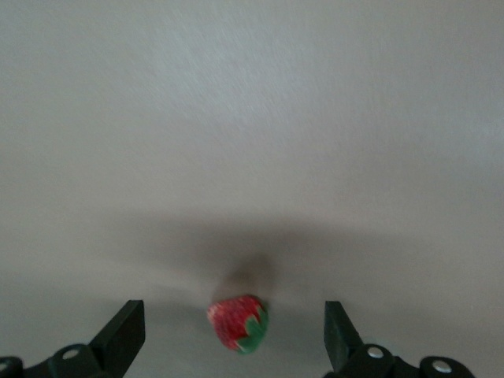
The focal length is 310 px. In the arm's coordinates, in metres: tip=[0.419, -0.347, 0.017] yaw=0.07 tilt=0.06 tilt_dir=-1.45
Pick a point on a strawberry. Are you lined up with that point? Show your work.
Strawberry: at (239, 319)
Spot straight below the gripper: (237, 287)
Error right in the image ≈ 0.001 m
Error up in the image ≈ -0.010 m
Image right, in the arm's axes = (cos(yaw), sin(yaw)) = (cos(0.07), sin(0.07)) = (0.998, 0.070)
Image up, in the arm's axes = (-sin(yaw), cos(yaw)) = (-0.070, 0.998)
Move = error right * image right + error up * image up = 0.001 * (0.998, 0.070) + (-0.010) * (-0.070, 0.998) = (0.002, -0.010) m
Target = tip + move = (0.419, -0.347) + (0.002, -0.010) = (0.421, -0.357) m
Length of the move = sqrt(0.002^2 + (-0.010)^2) = 0.010 m
Lined up (within 0.02 m)? 0.010 < 0.02, so yes
